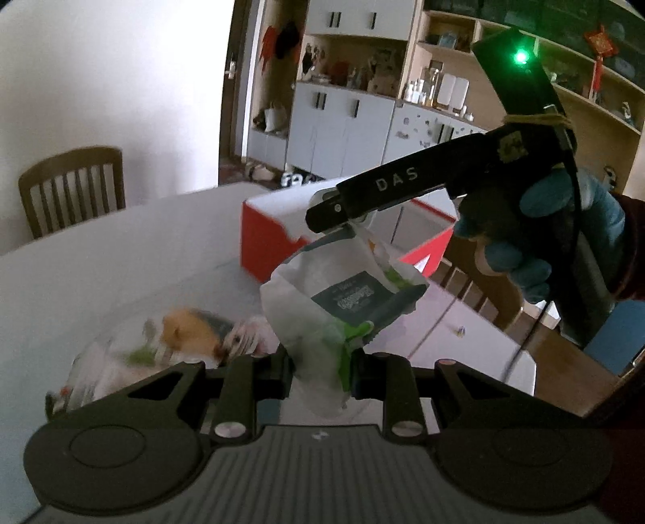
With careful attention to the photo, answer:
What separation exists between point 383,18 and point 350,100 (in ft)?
2.353

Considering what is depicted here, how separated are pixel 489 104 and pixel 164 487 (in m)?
2.296

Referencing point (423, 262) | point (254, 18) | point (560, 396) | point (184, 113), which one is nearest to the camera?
point (423, 262)

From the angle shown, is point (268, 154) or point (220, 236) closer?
point (220, 236)

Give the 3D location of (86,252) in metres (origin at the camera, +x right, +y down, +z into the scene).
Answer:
(-0.401, -0.030, 0.407)

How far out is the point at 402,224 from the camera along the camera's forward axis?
1.766 feet

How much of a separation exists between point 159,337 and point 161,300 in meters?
0.066

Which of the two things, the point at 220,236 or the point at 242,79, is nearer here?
the point at 220,236

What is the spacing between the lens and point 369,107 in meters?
1.935

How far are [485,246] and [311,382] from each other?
0.119 metres

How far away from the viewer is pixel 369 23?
161.3 centimetres

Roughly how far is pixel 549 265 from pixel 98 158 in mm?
1246

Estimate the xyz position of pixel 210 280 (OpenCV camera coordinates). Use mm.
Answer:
(-157, 15, 415)

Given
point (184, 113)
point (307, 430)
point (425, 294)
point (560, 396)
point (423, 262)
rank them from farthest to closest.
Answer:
1. point (560, 396)
2. point (184, 113)
3. point (425, 294)
4. point (423, 262)
5. point (307, 430)

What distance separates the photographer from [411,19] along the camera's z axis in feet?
4.660

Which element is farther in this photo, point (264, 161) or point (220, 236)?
point (264, 161)

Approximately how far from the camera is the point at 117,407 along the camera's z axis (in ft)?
0.194

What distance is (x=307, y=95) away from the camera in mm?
2237

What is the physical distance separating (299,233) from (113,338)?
0.337 m

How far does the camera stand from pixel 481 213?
14.2 centimetres

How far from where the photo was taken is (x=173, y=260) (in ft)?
1.432

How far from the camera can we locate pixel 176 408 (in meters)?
0.065

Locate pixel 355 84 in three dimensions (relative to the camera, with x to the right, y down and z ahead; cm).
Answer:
(30.5, -156.4, 220.1)
